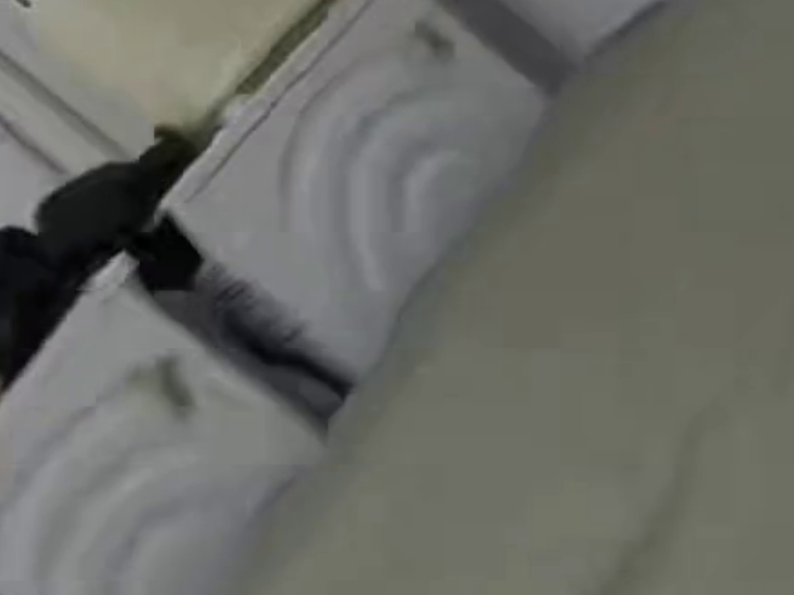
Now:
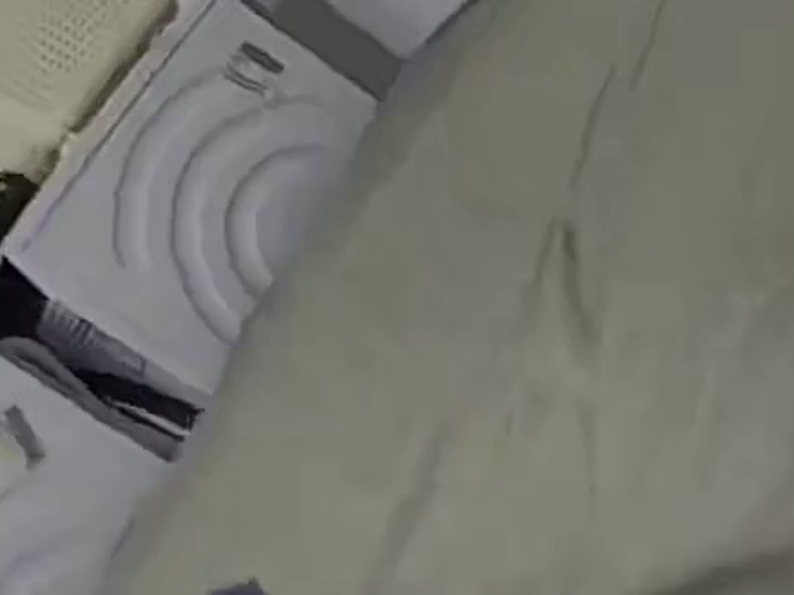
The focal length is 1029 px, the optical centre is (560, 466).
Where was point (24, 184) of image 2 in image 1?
[183, 141]
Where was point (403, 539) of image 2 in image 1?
[655, 543]
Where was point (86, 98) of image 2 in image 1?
[253, 63]
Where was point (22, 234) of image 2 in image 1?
[185, 190]
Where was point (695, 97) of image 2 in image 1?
out of view
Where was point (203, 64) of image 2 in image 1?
[377, 40]
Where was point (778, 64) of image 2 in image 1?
out of view
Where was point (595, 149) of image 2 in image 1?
out of view
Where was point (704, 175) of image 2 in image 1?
out of view
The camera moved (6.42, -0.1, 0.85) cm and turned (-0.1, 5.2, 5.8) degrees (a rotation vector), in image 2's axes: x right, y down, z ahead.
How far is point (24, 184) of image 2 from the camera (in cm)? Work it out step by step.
Same point in image 1: (183, 141)
Lens distortion: too large to triangulate
Depth by eye ≈ 150.3 cm
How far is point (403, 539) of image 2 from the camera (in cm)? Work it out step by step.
Same point in image 1: (655, 543)
Lens distortion: small
Corrected for the turn = (655, 543) rotated by (0.1, -5.2, -5.8) degrees = (569, 536)
Disparity in x = 569 - 403 = 166 px
Pixels from centre = 569 - 560 = 9 px
Depth = (focal length * move right - pixels from centre * move ahead) / disparity = (1029 * 6.42 - 9 * 0.85) / 166 = (6606.18 - 7.65) / 166 = 6598.53 / 166 = 39.8 cm
